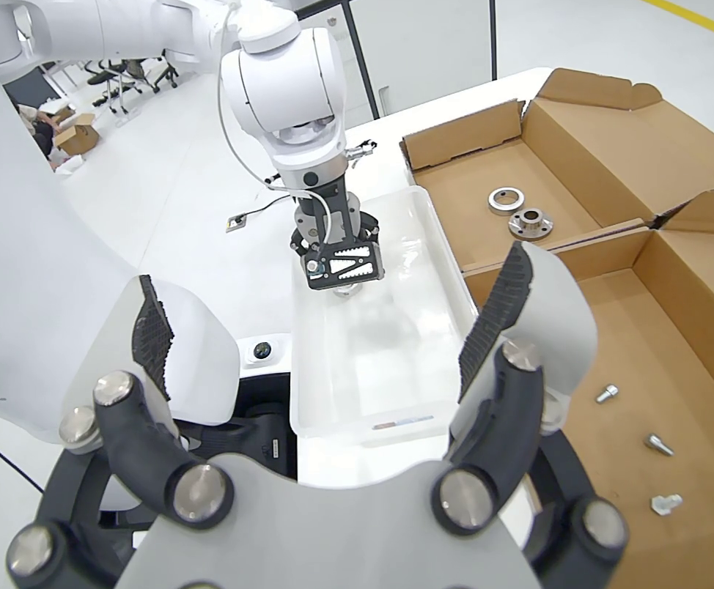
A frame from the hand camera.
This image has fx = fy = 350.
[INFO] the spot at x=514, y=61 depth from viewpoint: 210.7 cm
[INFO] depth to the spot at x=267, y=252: 176.4 cm
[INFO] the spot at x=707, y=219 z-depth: 36.6 cm
